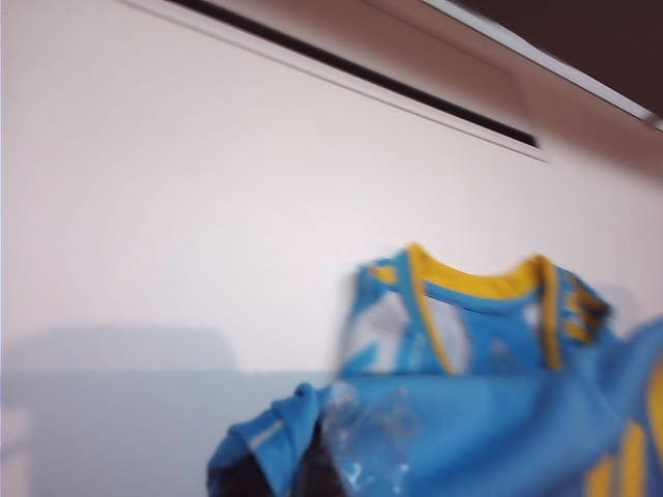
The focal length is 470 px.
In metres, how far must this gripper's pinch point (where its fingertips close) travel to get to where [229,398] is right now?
0.12

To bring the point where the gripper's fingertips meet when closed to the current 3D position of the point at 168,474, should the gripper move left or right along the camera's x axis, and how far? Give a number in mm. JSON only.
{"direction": "left", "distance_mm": 58}

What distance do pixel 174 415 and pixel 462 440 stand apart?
0.14 m

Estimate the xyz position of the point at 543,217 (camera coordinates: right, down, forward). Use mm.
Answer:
(184, -29, 427)

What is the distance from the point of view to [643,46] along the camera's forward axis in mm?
545

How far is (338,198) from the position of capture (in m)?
0.30

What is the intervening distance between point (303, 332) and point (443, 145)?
0.730 feet

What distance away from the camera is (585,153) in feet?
1.77

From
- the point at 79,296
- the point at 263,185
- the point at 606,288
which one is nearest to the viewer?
the point at 79,296

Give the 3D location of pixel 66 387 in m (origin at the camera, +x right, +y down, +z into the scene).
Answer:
(-0.104, 0.053, 0.180)

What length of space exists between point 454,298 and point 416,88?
0.632 ft

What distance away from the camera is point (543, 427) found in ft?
0.92

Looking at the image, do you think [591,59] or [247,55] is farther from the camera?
[591,59]

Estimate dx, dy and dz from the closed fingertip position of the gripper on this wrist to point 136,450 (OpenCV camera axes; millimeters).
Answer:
(-70, 40, 88)

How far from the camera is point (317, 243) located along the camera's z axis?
275mm

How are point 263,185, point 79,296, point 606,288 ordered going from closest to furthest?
point 79,296, point 263,185, point 606,288

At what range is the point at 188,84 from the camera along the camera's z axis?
27.4cm

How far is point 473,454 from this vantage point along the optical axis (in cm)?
24.7

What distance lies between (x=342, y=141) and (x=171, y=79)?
0.12m

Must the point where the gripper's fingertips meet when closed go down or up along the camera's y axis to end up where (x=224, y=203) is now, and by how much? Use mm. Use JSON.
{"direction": "up", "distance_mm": 63}

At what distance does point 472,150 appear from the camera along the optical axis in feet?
1.35

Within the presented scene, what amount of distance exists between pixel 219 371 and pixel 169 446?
0.04 metres

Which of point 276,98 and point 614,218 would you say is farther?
point 614,218

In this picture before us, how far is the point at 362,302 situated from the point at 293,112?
0.442 feet

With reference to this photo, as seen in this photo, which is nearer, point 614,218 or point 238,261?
point 238,261

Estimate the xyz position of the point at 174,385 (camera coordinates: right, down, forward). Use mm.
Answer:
(-70, 58, 201)

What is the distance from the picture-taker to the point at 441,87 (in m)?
0.43
